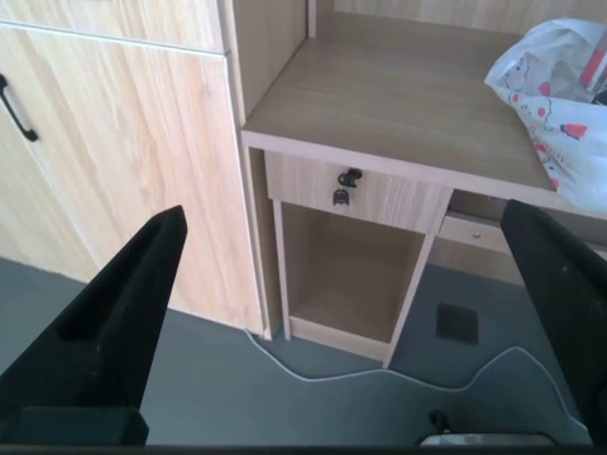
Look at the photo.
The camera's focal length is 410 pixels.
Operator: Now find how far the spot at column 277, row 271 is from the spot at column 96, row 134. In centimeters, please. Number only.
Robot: 45.1
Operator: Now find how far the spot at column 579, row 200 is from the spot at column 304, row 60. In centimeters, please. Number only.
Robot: 49.1
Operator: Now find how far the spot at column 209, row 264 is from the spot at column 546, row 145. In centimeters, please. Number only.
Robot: 64.6
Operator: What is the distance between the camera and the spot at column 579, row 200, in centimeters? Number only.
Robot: 51.0
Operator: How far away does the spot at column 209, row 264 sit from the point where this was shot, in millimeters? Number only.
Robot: 877
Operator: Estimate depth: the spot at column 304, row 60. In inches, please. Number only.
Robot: 29.2
